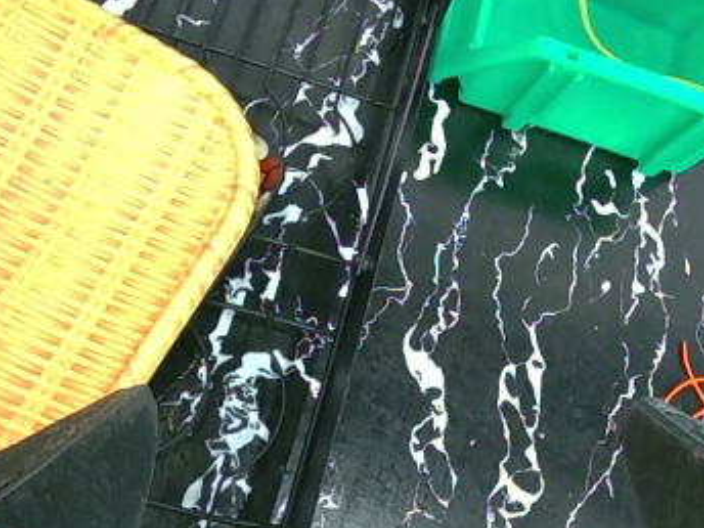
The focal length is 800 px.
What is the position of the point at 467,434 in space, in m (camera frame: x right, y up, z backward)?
(0.058, -0.086, -0.395)

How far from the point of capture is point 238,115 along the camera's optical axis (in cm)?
35.3

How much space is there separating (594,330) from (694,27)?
209 mm

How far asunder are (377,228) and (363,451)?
11.1cm

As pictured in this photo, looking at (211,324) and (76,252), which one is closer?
(76,252)

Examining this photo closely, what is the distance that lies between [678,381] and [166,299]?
286 millimetres

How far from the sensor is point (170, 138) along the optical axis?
0.35m

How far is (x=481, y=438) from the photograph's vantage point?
0.40 m

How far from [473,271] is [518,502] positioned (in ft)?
0.40

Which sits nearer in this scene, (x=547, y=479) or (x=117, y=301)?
(x=117, y=301)

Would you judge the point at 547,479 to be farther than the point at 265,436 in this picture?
Yes

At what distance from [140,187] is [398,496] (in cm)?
18.5

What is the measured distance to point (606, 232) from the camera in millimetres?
454

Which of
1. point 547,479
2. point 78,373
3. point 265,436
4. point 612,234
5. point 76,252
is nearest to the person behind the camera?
point 78,373

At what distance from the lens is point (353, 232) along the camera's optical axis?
41.5 centimetres

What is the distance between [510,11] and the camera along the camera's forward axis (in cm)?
48.1

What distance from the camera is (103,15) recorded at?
357mm

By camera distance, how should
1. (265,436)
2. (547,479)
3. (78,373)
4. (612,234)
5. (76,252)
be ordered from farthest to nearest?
(612,234) > (547,479) > (265,436) > (76,252) > (78,373)

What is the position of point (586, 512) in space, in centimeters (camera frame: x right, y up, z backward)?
(12.1, -12.8, -39.8)

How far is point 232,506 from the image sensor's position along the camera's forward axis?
0.36 m

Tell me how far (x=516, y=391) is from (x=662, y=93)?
0.550 ft

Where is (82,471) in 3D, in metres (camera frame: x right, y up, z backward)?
(-0.039, -0.030, -0.117)

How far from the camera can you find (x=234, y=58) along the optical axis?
42.4 centimetres
